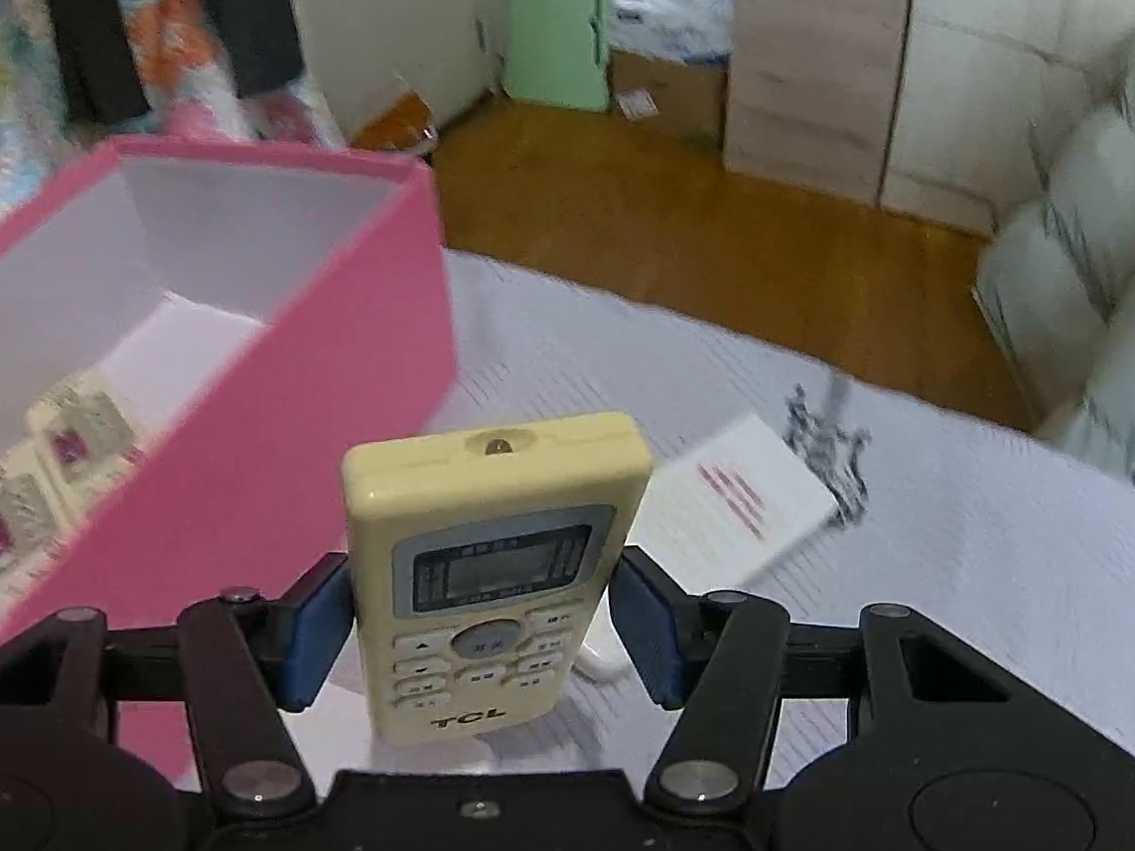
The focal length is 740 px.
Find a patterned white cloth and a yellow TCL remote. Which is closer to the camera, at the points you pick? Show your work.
Patterned white cloth: at (936, 503), depth ≈ 26.7 cm
Yellow TCL remote: at (489, 503), depth ≈ 10.6 cm
Depths: 10.6 < 26.7
Closer to the camera: yellow TCL remote
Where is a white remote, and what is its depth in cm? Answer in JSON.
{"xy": [736, 503], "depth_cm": 26.2}
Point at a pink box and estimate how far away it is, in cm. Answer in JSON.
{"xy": [328, 428], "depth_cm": 25.4}
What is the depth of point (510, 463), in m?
0.108
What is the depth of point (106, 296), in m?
0.377
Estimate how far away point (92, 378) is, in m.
0.347
